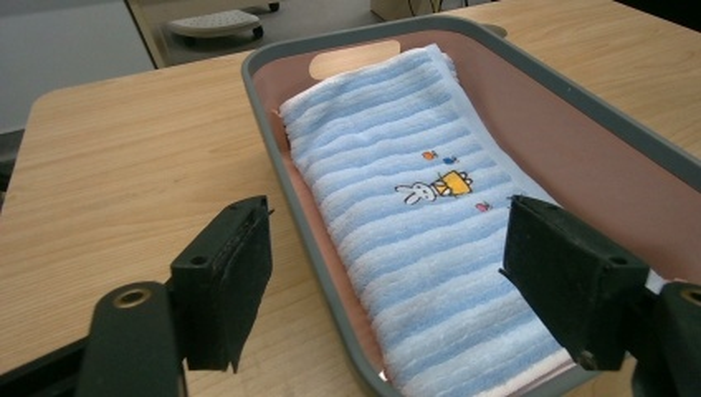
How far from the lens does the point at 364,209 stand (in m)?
0.240

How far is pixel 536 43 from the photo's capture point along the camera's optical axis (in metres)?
0.462

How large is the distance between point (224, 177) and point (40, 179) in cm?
15.8

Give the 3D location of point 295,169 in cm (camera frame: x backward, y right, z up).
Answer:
(-30.0, -4.7, 2.4)

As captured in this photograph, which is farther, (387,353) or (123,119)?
(123,119)

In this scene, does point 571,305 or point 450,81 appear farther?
point 450,81

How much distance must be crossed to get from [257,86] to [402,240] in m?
0.153

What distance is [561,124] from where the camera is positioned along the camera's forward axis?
23.7cm

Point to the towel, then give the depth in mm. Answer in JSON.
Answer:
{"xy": [414, 215], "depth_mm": 240}

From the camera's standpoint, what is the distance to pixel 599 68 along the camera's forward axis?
0.416 m

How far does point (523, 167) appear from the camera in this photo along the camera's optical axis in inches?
10.93

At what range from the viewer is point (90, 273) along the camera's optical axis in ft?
0.787

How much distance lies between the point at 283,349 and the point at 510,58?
253 millimetres

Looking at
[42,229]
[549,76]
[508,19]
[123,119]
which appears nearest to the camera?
[549,76]

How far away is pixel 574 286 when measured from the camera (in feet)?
0.246

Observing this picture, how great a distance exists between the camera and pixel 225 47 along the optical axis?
172.6 centimetres

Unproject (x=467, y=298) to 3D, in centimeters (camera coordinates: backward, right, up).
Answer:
(-20.0, 6.5, -5.6)

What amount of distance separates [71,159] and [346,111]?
9.87 inches
